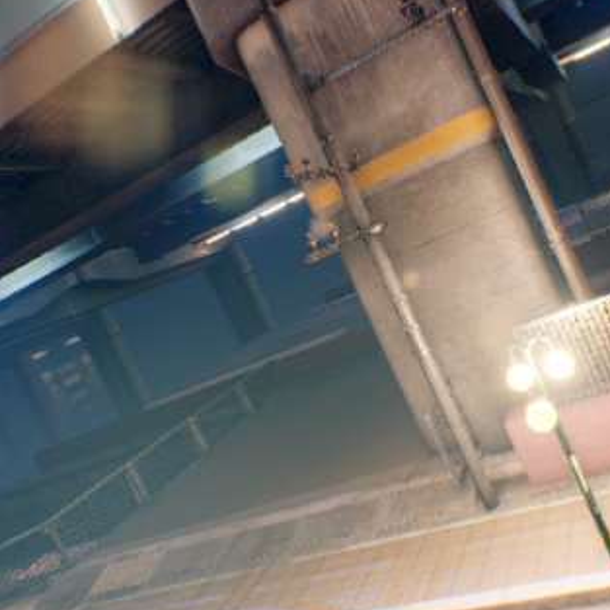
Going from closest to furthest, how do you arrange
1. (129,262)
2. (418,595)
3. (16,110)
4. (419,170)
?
1. (418,595)
2. (419,170)
3. (16,110)
4. (129,262)

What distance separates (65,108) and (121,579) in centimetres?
1005

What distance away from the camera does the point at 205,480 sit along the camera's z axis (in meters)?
16.0

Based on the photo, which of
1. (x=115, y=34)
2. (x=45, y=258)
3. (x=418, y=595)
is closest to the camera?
(x=418, y=595)

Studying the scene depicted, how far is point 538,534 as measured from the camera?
7.42 metres

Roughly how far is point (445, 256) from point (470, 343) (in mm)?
1472

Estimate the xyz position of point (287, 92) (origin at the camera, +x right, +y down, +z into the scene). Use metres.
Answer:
(-0.25, -3.46, 9.94)

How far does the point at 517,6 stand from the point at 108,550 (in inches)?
672

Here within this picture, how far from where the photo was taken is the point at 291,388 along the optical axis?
2202cm

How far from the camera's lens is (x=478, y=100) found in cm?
886

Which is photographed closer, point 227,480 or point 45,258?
point 227,480

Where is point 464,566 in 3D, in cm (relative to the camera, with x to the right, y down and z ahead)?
(196, 311, 760)

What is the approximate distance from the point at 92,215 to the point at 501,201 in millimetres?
13545

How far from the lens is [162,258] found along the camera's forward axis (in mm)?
41227

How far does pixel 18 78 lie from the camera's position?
43.5 feet

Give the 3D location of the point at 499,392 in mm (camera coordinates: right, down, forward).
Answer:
(3153, 1377, 9818)

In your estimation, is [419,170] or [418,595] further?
[419,170]

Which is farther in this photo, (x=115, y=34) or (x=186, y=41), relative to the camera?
(x=186, y=41)

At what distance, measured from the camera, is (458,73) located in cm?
879

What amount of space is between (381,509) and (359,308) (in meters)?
25.2

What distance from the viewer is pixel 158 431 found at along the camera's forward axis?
84.7ft

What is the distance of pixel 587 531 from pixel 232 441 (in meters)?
12.8

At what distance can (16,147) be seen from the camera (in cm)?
1600
